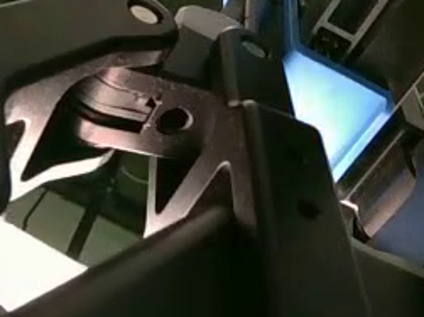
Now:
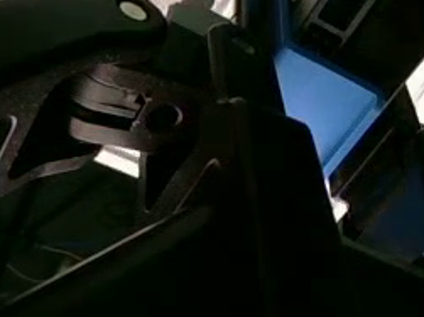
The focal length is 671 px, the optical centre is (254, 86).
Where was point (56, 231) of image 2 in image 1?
hidden
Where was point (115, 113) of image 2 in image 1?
moved
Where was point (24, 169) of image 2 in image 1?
on the gripper
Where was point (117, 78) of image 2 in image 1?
moved
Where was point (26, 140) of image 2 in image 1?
on the gripper
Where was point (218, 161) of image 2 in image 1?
on the gripper
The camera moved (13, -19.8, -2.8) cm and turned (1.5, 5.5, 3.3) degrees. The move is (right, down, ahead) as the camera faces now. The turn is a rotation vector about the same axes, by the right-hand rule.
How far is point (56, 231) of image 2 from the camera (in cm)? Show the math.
In image 1: hidden, so can't triangulate
Depth ≈ 167.2 cm
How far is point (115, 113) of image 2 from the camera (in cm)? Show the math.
In image 1: it moved, so can't triangulate
Depth ≈ 10.9 cm
